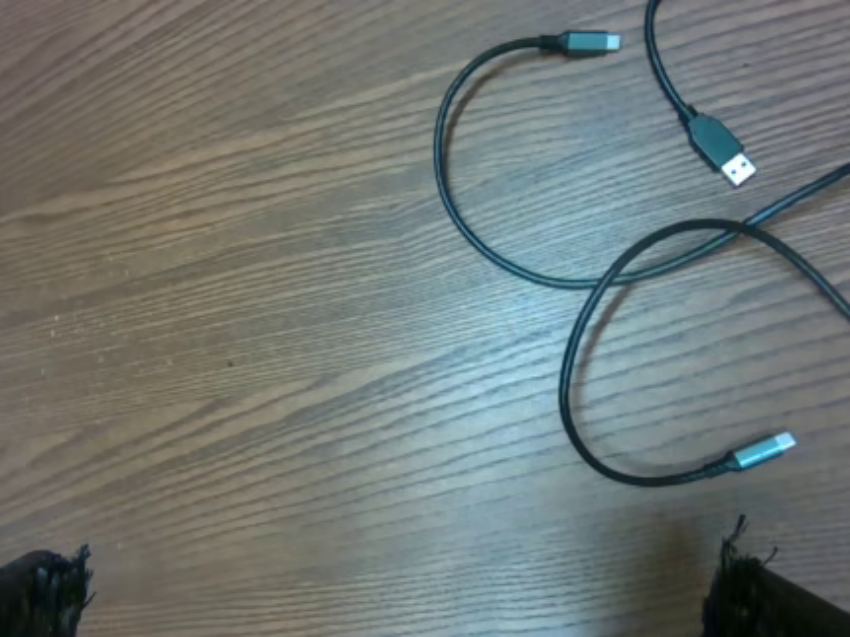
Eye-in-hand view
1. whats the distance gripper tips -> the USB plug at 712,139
31.1 cm.
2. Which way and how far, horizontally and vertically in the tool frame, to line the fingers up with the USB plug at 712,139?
15.7 cm right; 3.6 cm up.
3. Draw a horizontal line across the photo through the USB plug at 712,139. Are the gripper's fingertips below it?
Yes.
